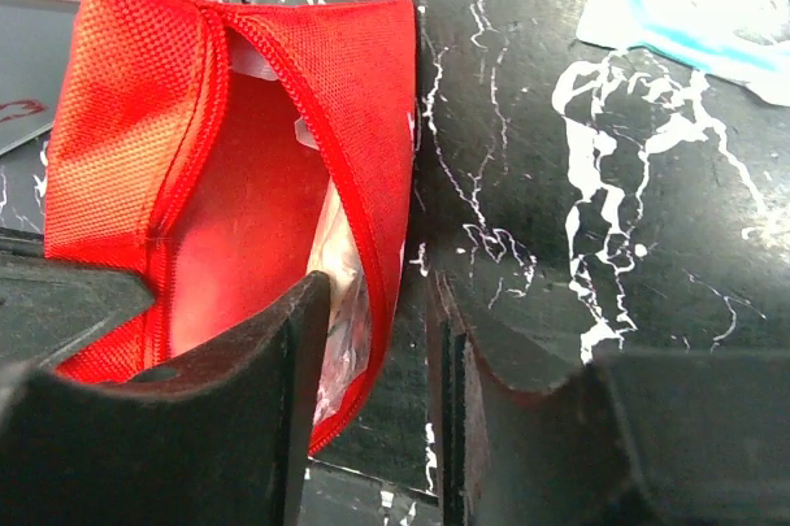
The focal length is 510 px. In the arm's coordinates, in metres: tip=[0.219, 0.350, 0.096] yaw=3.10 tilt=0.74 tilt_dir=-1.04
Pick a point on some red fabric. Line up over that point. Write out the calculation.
Red fabric: at (186, 185)
Going straight down, the gripper lands at: (377, 280)
Offset right in the picture ≈ -0.036 m
Offset up in the picture ≈ 0.031 m
Picture right, in the arm's axes = (cos(yaw), sin(yaw)) = (cos(3.10), sin(3.10)) = (-0.999, 0.042)
Picture up, in the arm's axes = (-sin(yaw), cos(yaw)) = (-0.042, -0.999)
Move = offset right × picture right + offset up × picture up = -0.036 × (-0.999, 0.042) + 0.031 × (-0.042, -0.999) = (0.035, -0.032) m
Target = tip + move = (0.219, 0.350) + (0.035, -0.032) = (0.254, 0.318) m
Length of the move = √(0.035² + (-0.032)²) = 0.047 m
Lined up to begin with (within 0.02 m)? 0.047 ≥ 0.02, so no
